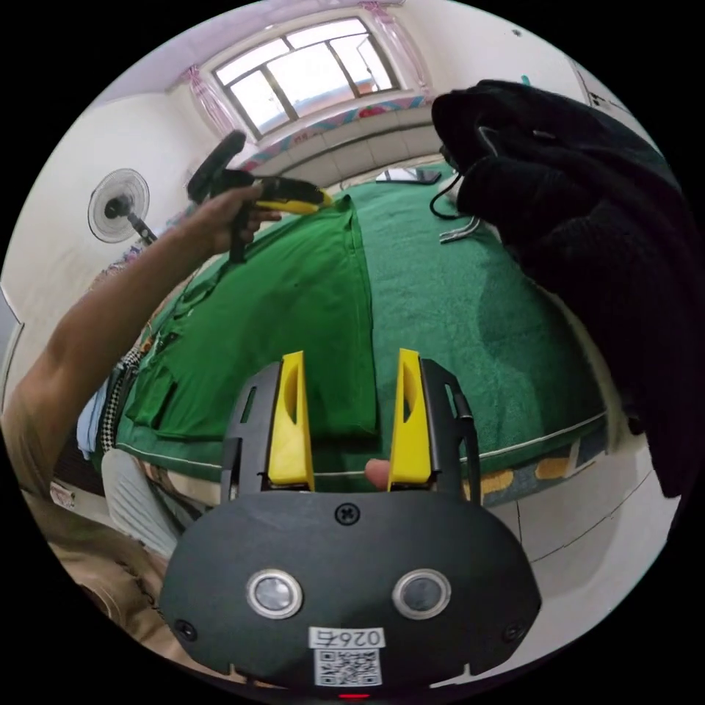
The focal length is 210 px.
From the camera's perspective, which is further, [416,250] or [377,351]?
[416,250]

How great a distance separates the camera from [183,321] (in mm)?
637

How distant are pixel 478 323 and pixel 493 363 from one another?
5.9cm

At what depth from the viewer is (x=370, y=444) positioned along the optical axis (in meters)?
0.212

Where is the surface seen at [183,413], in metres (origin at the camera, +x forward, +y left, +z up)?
(0.375, 0.402, -0.132)

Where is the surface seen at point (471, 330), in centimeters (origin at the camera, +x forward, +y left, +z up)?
(23.2, -14.5, 3.3)

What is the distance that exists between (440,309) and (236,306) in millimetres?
496

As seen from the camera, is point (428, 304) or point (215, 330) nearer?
point (428, 304)

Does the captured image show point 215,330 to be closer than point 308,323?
No

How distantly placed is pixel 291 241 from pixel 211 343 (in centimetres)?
38.0

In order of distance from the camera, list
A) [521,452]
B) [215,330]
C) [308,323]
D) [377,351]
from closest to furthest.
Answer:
[521,452] → [377,351] → [308,323] → [215,330]

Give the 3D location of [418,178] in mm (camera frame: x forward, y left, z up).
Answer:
(529, -219, 607)

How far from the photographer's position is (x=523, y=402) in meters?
0.170

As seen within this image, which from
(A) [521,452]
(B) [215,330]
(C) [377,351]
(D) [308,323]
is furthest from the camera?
(B) [215,330]

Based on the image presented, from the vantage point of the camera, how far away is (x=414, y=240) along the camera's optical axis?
363 mm

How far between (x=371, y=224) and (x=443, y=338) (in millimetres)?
381

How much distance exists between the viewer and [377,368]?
0.834 ft

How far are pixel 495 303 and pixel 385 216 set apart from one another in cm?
37.8

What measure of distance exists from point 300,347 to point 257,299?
0.804 ft

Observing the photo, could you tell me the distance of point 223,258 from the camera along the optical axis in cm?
81.4

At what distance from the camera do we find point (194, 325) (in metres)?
0.575

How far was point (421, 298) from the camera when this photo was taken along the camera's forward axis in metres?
0.285

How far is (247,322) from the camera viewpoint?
42.4 centimetres
